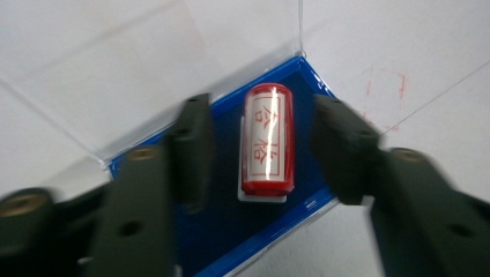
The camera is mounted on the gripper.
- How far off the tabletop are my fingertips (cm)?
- About 5.0 centimetres.
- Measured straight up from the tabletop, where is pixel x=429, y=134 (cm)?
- About 0.0 centimetres.
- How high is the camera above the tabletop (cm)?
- About 15.2 centimetres.
